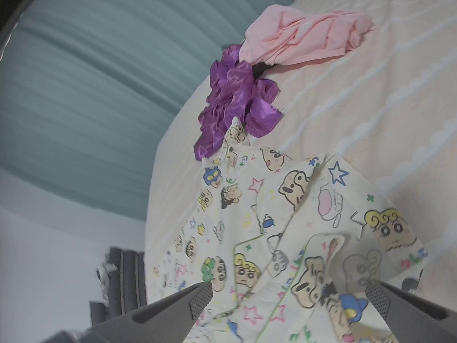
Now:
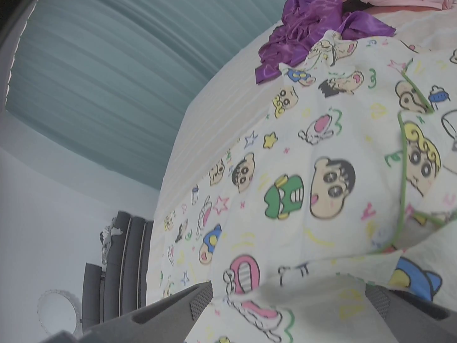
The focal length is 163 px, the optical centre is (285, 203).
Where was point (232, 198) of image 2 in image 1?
[188, 265]
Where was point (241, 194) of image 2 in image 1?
[191, 264]
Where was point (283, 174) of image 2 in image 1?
[207, 256]
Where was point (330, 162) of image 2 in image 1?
[220, 260]
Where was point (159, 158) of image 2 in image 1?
[140, 191]
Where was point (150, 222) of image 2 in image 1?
[141, 257]
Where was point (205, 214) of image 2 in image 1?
[177, 271]
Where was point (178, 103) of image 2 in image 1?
[149, 140]
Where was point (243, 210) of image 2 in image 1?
[193, 275]
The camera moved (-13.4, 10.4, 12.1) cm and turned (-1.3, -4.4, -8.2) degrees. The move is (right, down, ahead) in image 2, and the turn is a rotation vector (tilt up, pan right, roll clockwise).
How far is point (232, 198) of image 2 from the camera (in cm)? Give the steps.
In image 1: (188, 265)
Lens distortion: too large to triangulate
Estimated depth ≈ 20.7 cm
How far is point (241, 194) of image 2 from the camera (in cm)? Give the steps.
In image 1: (191, 264)
Lens distortion: too large to triangulate
Estimated depth ≈ 19.7 cm
